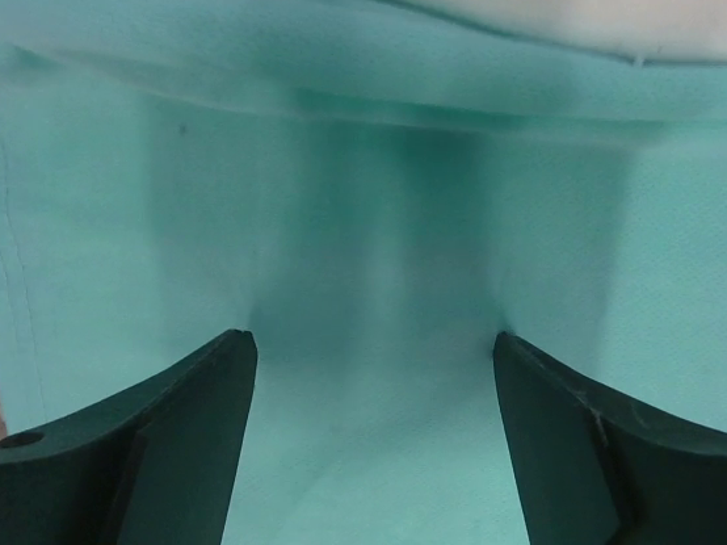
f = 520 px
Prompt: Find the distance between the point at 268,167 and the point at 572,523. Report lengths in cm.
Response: 11.2 centimeters

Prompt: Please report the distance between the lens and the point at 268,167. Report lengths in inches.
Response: 5.7 inches

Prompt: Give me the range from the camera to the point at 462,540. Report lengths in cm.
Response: 17.1 centimeters

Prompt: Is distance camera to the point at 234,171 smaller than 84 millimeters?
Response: No

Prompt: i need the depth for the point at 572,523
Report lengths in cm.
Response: 8.7 centimeters

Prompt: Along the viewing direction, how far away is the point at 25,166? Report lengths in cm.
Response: 15.3 centimeters

